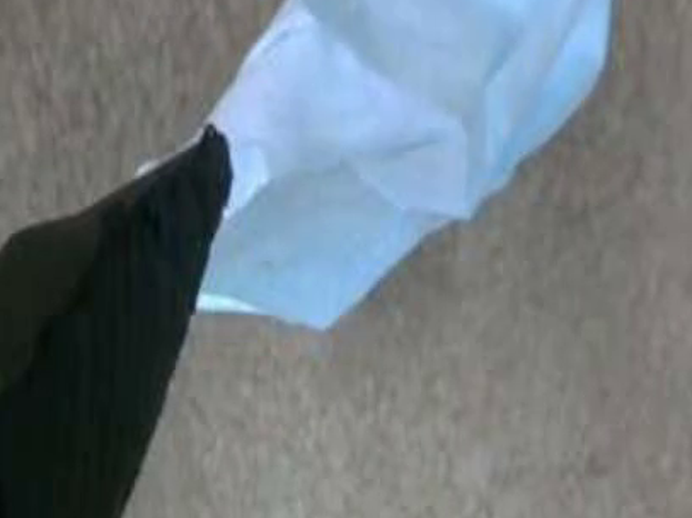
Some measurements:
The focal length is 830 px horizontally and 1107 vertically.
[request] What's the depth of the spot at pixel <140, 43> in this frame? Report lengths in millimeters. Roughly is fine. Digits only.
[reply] 186
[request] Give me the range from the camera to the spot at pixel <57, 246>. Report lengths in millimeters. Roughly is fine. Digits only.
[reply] 97
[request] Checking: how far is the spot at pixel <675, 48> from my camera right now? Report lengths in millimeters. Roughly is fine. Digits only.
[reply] 170
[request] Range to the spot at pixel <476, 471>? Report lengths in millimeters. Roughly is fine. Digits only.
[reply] 191
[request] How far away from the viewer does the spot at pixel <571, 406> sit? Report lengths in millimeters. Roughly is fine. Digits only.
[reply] 185
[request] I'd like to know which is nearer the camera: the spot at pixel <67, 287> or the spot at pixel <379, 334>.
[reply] spot at pixel <67, 287>
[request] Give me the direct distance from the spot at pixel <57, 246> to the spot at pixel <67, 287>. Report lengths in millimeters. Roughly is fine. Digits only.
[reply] 7
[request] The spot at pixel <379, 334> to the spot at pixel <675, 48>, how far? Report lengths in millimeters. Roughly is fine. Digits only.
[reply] 82
